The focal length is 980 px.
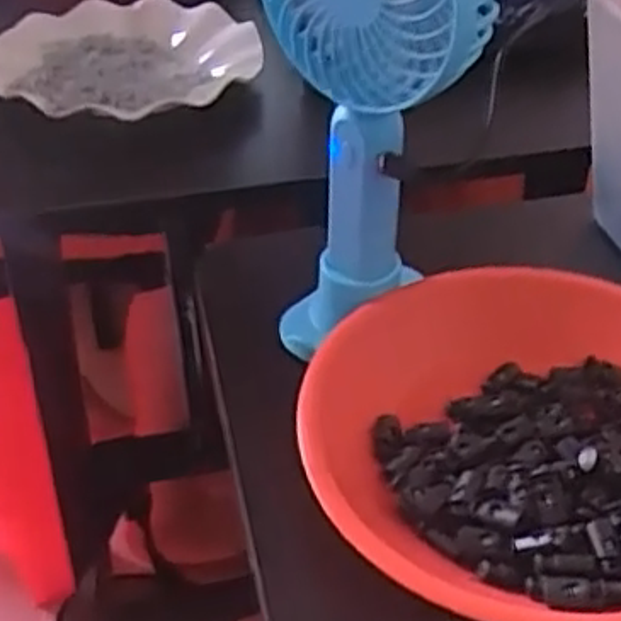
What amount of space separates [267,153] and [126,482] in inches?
10.63

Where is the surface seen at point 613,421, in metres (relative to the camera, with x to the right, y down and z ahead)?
(0.130, 0.047, 0.420)

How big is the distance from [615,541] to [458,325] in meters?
0.141

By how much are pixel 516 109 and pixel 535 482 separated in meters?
0.430

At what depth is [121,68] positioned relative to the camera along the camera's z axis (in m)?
0.669

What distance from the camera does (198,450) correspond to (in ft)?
2.415

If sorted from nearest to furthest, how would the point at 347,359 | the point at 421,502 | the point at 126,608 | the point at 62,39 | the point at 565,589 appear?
the point at 565,589 → the point at 421,502 → the point at 347,359 → the point at 62,39 → the point at 126,608

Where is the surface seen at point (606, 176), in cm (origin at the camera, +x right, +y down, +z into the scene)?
(15.9, -7.2, 51.8)

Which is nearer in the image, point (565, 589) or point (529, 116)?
point (565, 589)

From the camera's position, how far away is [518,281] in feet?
1.535

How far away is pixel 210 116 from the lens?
2.116ft

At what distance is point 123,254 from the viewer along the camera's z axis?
1037mm

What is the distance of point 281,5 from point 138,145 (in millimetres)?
280

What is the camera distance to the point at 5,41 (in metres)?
0.675

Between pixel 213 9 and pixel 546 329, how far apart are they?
40.7 cm

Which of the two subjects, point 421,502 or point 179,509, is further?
point 179,509

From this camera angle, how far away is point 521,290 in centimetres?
46.6

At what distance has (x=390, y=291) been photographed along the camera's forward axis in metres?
0.463

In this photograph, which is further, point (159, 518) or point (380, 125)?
point (159, 518)

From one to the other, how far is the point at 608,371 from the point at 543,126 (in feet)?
1.071

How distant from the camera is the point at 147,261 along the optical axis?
1.073 meters

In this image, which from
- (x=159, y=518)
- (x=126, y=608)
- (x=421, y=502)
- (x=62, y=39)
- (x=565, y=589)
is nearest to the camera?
(x=565, y=589)

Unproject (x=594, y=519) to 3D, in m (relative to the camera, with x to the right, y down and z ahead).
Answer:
(0.103, 0.075, 0.358)
